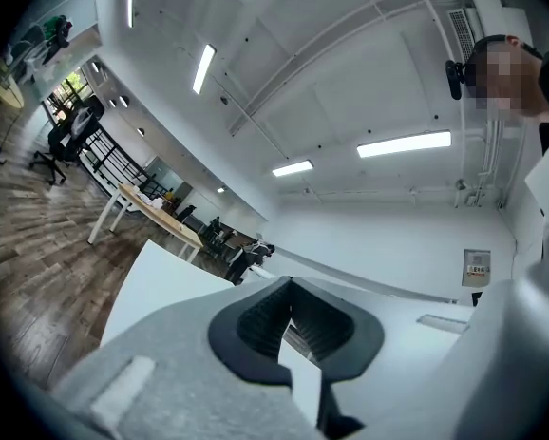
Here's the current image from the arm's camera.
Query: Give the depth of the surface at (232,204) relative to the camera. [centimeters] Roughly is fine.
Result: 565
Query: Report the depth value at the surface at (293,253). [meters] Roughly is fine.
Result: 3.36
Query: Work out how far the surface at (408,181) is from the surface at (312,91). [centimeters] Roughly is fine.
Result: 218
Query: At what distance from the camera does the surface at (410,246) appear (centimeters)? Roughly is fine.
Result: 164
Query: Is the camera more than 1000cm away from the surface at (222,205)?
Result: no
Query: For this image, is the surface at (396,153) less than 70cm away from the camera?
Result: no
